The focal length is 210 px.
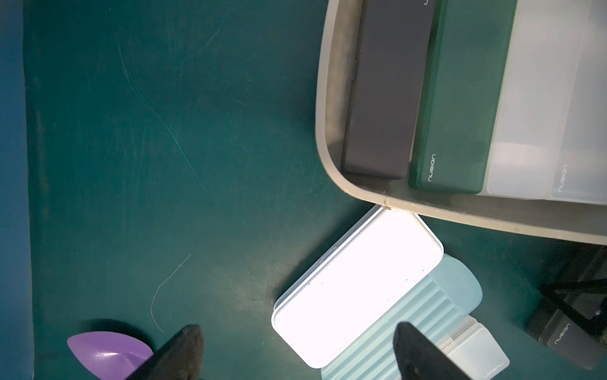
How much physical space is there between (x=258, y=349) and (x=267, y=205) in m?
0.177

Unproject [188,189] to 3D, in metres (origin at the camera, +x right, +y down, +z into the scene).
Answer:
(-0.132, -0.010, 0.250)

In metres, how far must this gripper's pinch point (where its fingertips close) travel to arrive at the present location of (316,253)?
0.165

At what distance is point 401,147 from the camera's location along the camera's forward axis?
0.720ft

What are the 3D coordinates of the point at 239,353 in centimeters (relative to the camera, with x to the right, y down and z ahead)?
(-8.0, 18.9, 27.5)

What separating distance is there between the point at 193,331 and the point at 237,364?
0.249 meters

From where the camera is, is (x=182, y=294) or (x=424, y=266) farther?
(x=182, y=294)

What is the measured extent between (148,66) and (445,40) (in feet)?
1.033

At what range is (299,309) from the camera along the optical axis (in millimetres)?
241

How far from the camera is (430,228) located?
259mm

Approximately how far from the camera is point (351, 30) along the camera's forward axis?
0.745ft

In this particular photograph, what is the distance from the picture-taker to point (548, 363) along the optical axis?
0.280 meters

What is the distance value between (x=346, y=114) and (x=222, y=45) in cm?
15.3

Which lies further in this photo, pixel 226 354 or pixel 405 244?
pixel 226 354

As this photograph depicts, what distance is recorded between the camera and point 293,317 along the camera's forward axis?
0.796 ft

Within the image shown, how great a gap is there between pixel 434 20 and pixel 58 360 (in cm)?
58.8

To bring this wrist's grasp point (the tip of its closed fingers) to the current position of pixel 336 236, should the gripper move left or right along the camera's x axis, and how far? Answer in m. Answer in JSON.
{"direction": "right", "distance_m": 0.044}

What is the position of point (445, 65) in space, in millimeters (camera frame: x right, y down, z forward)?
(146, -126, 214)

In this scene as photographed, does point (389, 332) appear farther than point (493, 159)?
Yes

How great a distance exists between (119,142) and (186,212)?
0.105 metres

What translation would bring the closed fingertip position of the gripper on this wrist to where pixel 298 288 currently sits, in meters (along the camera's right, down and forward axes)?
(-0.003, 0.046, 0.146)

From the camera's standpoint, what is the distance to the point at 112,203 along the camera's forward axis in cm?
25.2

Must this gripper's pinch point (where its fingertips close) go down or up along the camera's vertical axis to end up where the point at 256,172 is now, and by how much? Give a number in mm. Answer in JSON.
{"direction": "up", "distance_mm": 78}

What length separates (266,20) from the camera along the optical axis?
0.231 metres

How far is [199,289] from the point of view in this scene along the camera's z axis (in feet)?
0.868
